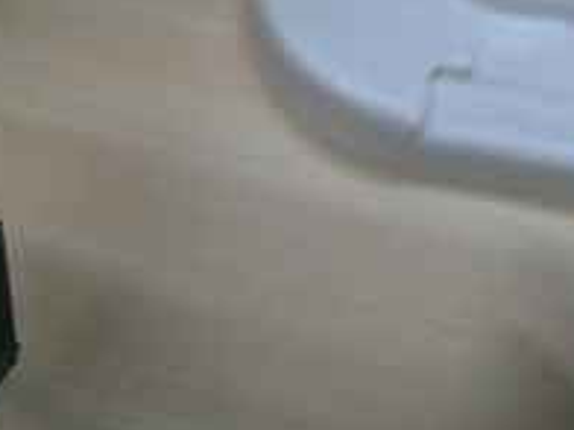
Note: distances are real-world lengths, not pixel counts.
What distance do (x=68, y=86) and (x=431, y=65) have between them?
71 mm

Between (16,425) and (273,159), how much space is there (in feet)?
0.209

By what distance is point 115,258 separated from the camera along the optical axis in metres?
0.111

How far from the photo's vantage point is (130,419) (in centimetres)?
10.0

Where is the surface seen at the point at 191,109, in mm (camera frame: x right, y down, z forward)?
(-19, -21, 125)

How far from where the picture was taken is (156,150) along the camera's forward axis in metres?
0.121

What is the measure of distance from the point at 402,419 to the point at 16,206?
7.7cm

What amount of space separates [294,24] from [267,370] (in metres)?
0.063

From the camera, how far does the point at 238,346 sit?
105 mm

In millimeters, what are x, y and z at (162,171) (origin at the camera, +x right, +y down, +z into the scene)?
(-24, -8, 119)

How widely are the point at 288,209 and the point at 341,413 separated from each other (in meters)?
0.037

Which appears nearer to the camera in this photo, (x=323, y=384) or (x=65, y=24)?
(x=323, y=384)

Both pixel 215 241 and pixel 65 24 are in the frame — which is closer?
pixel 215 241

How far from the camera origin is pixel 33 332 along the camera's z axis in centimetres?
10.5

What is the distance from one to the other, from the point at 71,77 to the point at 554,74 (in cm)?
9.4

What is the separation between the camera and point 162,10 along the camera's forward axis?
136mm

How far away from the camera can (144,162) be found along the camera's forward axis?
12.0cm

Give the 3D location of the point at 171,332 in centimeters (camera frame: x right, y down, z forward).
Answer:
(-1.9, 2.0, 10.6)

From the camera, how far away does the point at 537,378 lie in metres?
0.105

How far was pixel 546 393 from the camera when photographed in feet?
0.343
